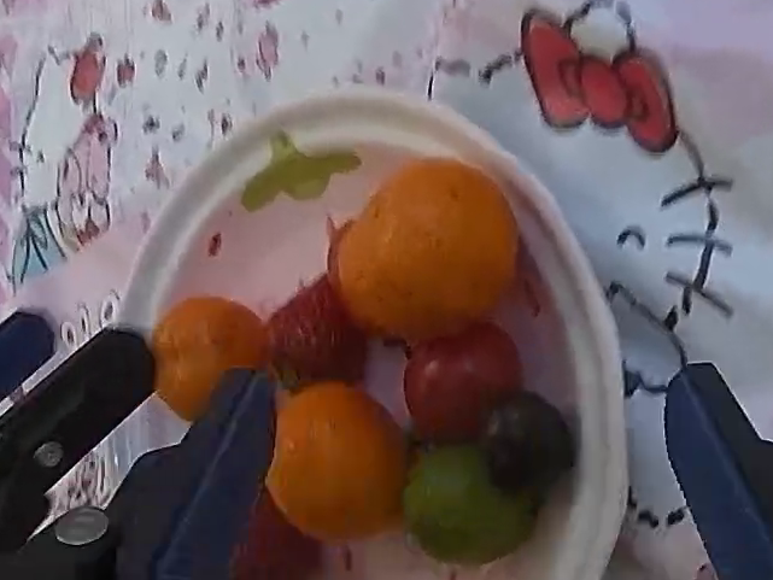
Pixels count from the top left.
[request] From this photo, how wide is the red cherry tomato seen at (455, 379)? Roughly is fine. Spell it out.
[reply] three centimetres
